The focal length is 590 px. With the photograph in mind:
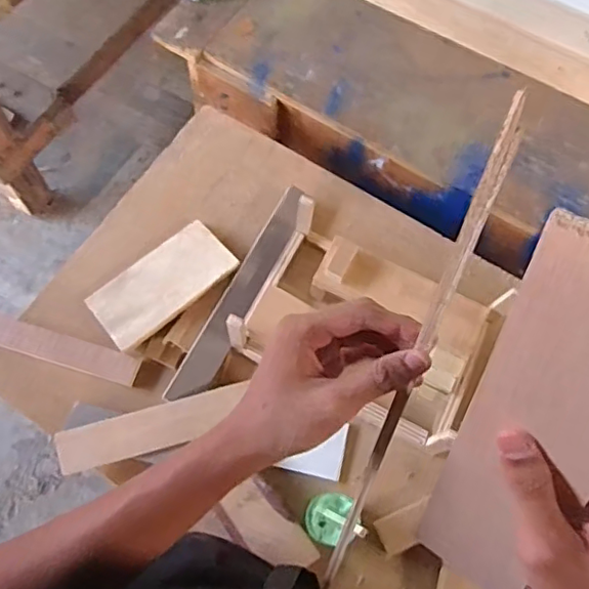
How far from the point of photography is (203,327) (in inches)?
30.72

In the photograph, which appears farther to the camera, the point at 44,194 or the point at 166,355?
the point at 44,194

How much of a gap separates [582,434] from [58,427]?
610 millimetres

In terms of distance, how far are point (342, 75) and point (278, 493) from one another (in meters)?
0.646

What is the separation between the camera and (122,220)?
2.785 feet

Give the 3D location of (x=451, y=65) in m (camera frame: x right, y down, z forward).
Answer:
(0.253, -0.373, 0.962)

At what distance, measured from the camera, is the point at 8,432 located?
1.437 meters

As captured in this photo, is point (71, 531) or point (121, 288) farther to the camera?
point (121, 288)

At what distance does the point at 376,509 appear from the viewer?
70.9 cm

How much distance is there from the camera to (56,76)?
193.4cm

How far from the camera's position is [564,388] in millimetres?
298

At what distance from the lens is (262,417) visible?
0.362 m

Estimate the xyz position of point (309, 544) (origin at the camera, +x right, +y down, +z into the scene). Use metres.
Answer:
(0.017, 0.290, 0.693)

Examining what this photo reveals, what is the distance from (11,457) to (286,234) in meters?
1.040

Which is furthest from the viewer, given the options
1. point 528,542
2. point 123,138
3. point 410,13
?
point 123,138

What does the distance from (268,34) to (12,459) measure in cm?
115.1

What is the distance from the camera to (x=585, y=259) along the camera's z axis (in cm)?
25.5

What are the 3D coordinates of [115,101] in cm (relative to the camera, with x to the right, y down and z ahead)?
(-56.0, -60.1, 180.2)

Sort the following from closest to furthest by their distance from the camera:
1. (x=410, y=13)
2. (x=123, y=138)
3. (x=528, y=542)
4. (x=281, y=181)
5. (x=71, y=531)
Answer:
1. (x=528, y=542)
2. (x=71, y=531)
3. (x=281, y=181)
4. (x=410, y=13)
5. (x=123, y=138)

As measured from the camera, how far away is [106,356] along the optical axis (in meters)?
0.748

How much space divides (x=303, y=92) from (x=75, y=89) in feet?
3.064

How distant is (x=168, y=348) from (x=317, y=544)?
0.985ft

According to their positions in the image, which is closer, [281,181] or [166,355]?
[166,355]
